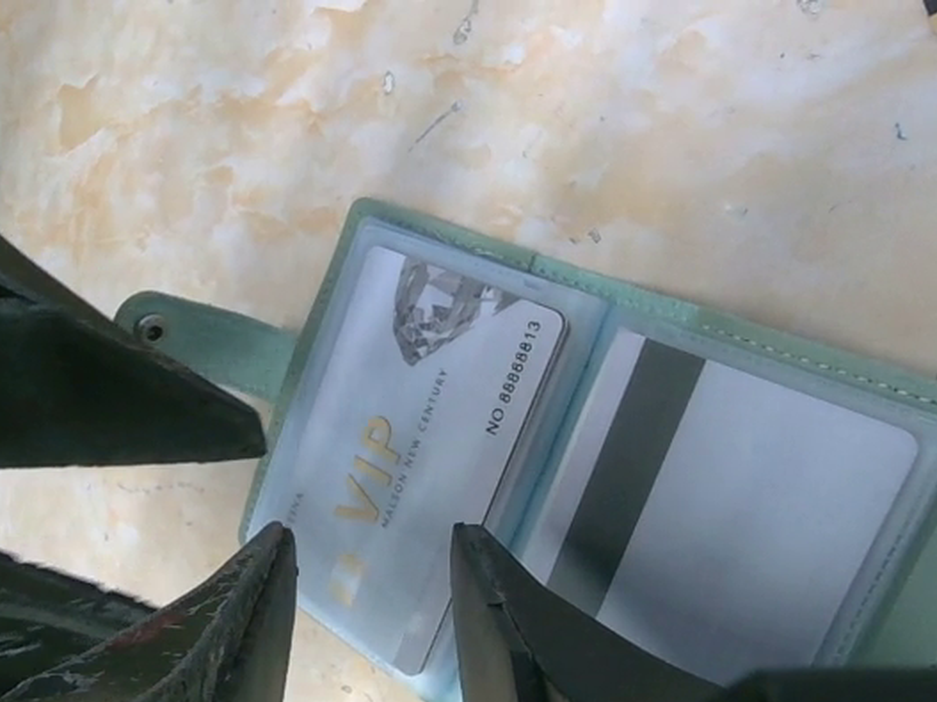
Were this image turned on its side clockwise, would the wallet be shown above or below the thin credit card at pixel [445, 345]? below
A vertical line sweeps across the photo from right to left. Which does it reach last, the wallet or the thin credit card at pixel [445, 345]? the thin credit card
